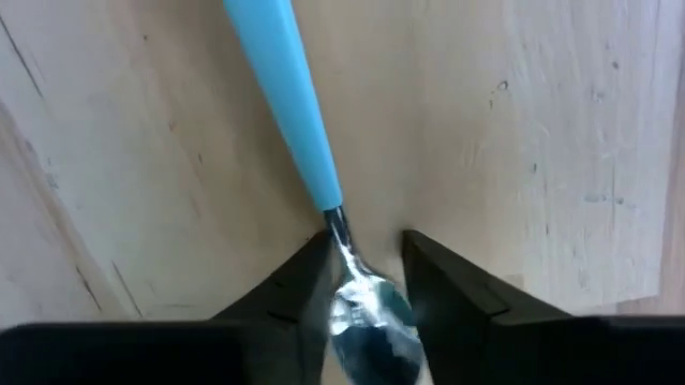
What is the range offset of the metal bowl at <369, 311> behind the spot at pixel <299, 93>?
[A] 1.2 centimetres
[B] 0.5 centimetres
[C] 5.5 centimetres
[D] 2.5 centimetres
D
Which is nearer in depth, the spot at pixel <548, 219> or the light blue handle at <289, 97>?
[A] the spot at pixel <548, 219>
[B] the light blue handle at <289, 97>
B
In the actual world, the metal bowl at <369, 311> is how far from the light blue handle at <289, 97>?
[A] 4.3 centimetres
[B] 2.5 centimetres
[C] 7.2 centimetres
C
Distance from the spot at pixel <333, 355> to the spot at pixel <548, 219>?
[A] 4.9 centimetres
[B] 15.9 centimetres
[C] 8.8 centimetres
C
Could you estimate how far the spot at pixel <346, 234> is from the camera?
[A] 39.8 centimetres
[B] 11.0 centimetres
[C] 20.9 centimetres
B
